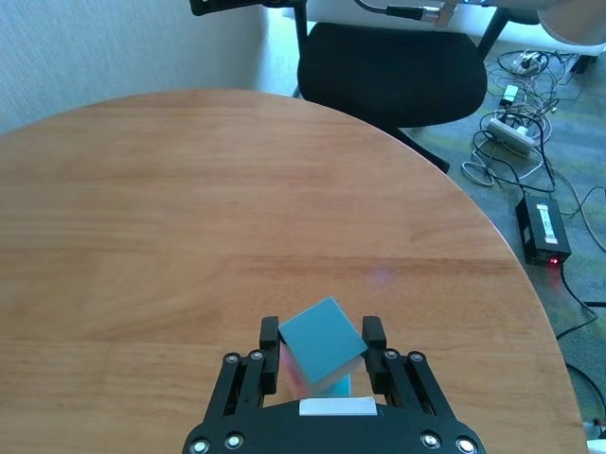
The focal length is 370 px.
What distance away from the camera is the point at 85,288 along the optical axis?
0.290 meters

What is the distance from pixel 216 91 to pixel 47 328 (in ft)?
1.009

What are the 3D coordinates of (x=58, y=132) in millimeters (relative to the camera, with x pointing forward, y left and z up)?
(401, 262, 107)

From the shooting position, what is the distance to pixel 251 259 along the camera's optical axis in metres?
0.305

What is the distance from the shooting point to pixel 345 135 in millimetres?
393

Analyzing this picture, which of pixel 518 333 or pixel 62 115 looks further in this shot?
pixel 62 115

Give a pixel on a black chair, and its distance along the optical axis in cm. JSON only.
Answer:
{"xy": [388, 72], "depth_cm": 103.0}

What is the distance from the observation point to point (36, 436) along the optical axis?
0.229 m

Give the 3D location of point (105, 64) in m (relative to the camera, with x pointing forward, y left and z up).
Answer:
(0.573, 0.300, 0.259)

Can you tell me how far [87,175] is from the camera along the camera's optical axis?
0.363 metres

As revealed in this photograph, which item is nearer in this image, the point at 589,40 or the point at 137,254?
the point at 589,40

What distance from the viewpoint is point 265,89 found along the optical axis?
4.362 ft

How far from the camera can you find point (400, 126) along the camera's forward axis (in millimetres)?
1052

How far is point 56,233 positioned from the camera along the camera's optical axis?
0.321m

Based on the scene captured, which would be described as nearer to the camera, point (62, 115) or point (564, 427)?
point (564, 427)

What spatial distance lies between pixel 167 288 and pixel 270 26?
119.0 cm

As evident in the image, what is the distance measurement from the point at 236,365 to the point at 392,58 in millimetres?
1120

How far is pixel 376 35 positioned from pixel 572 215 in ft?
2.986
